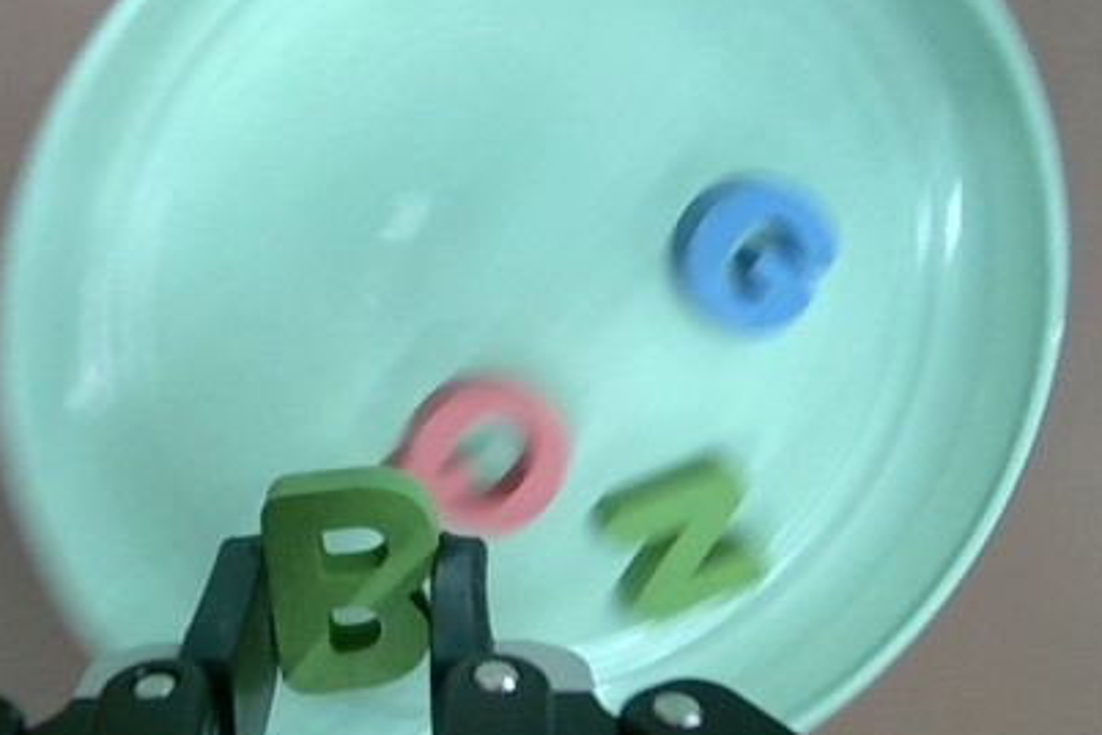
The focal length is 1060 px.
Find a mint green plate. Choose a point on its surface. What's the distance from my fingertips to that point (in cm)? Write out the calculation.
Where the fingertips would meet: at (350, 596), depth ~ 16.4 cm
Mint green plate: at (379, 143), depth ~ 20.2 cm
Ahead = object depth - fingertip depth = 20.2 - 16.4 = 3.8 cm
Right of the fingertips ~ 0.3 cm
Down from the fingertips ~ -7.2 cm
Total distance = sqrt(ahead**2 + right**2 + down**2) = sqrt(3.8**2 + 0.3**2 + (-7.2)**2) = 8.1 cm
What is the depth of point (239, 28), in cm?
18.9
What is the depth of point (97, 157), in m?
0.179
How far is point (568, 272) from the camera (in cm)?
21.3
